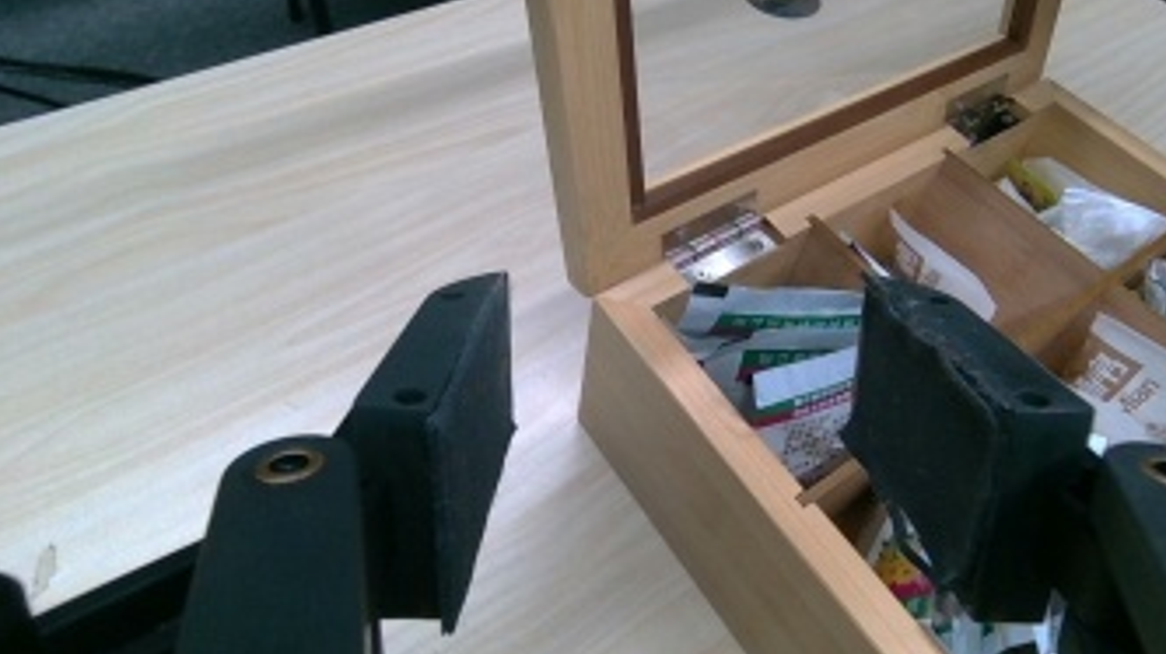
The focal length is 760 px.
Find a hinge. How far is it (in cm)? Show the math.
Pixel: (723, 239)
Opposite edges: (704, 215), (731, 268)
Size in pixels = √((731 − 704)² + (268 − 215)²) = 59 px
Physical size ≈ 1.9 cm
Depth = focal length × physical size / size in pixels = 760 × 1.9 / 59 = 24.5 cm
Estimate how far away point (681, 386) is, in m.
0.204
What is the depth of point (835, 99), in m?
0.260
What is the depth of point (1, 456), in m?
0.248
